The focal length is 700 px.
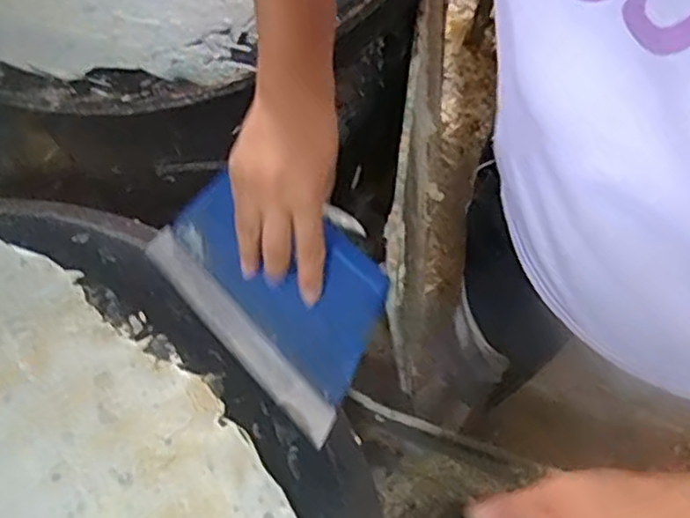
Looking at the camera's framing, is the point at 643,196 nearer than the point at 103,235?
Yes

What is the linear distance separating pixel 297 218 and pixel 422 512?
0.794 m

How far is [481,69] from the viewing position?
1431mm

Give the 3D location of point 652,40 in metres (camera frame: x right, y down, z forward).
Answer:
(0.096, -0.068, 0.220)

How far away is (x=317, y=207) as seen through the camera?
438 millimetres

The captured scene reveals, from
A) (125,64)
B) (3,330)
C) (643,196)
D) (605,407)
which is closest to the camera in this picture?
(643,196)

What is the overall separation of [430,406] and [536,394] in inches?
7.28

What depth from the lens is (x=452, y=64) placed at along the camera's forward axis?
143.1 centimetres

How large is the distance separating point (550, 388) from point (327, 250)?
885 mm

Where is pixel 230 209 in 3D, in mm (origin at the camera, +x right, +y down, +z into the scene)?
(-83, -36, 507)

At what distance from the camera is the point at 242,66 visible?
61.0 cm

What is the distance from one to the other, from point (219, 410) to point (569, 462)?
898 mm

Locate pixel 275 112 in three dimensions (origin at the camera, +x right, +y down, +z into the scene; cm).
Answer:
(-4.3, -9.0, 43.1)

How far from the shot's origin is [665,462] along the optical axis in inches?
46.48

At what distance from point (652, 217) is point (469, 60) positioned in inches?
48.55

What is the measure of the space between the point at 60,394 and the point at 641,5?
1.467 ft

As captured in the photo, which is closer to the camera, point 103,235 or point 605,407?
point 103,235

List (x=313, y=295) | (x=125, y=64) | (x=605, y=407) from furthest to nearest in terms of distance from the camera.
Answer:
(x=605, y=407) > (x=125, y=64) > (x=313, y=295)

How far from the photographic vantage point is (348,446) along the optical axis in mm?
507

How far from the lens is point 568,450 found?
1.214 meters

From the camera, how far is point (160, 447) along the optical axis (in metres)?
0.488

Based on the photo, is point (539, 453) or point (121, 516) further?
point (539, 453)

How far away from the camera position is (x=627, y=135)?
254 mm
